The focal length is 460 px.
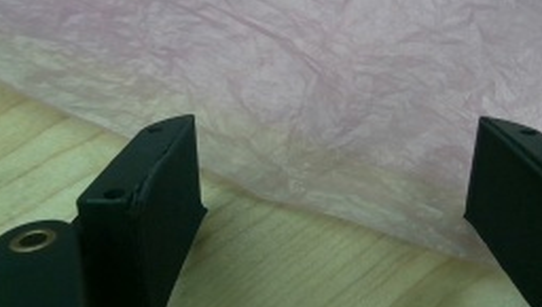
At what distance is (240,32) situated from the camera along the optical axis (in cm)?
13.4

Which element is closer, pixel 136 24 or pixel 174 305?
pixel 174 305

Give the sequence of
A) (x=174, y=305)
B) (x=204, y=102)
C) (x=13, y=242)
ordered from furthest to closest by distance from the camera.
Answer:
(x=204, y=102) > (x=174, y=305) > (x=13, y=242)

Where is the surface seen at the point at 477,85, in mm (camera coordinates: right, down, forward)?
(57, -19, 124)

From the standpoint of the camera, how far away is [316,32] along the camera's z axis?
5.23 inches

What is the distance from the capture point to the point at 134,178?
0.073 metres

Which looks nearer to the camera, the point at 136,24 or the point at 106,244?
the point at 106,244

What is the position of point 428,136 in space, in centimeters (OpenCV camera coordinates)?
(4.1, -0.4, 11.7)

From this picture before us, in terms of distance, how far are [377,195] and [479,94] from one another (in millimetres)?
43

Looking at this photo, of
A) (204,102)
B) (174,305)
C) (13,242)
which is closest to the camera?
(13,242)

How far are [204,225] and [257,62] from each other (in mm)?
48

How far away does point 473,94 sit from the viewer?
4.83 inches

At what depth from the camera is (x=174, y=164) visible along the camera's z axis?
0.271 feet

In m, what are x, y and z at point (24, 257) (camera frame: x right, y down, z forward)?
(-0.034, 0.014, 0.065)

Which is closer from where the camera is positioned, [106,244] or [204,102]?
[106,244]

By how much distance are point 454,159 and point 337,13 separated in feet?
0.182

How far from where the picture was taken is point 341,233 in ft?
0.352

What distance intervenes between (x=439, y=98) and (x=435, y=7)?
3.3cm

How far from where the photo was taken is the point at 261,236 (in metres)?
0.108

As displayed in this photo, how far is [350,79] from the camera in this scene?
0.412ft

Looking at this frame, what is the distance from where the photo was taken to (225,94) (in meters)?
0.125

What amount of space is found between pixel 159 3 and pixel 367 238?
9.2cm
